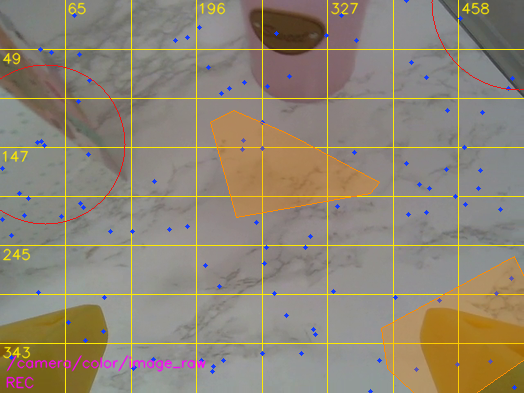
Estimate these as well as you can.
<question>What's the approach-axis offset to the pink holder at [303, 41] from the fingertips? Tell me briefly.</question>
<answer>Estimated 19.3 centimeters.</answer>
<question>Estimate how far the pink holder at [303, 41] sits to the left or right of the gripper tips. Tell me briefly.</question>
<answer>Around 2.8 centimeters to the right.</answer>
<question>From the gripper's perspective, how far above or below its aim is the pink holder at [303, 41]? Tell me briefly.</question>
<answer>A correction of 7.9 centimeters up.</answer>
